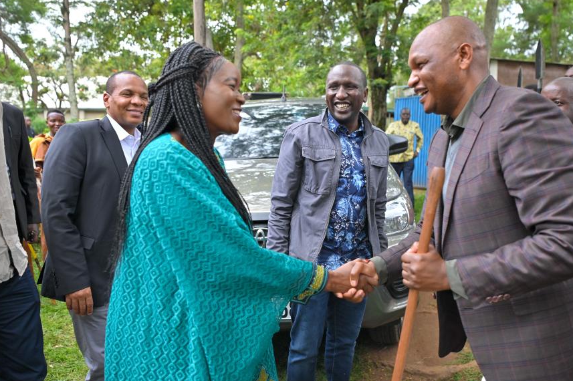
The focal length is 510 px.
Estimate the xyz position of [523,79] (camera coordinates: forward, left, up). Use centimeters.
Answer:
(1198, -568, 266)

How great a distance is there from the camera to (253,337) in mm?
1802

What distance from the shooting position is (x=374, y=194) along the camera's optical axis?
3089 mm

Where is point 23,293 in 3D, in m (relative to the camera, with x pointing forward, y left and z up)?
(2.50, 1.28, -0.50)

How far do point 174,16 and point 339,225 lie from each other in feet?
43.1

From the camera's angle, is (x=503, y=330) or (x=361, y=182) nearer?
(x=503, y=330)

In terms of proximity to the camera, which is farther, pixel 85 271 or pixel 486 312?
pixel 85 271

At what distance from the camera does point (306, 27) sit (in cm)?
1131

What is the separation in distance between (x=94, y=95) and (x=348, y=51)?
108 feet

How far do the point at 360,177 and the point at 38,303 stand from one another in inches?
74.1

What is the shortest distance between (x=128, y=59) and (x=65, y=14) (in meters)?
3.46

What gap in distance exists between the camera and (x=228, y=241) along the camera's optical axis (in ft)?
5.62

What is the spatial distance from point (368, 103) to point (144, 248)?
44.6ft

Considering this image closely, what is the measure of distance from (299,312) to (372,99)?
35.0ft

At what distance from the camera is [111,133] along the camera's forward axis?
2918 mm

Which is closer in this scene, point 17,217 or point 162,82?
point 162,82

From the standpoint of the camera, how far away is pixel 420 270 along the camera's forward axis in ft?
5.62

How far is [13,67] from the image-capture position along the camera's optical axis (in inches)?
1067

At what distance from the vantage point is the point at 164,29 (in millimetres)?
14518

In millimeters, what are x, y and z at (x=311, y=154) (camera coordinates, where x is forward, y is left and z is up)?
(2974, -146, 214)

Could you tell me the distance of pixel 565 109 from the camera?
279cm
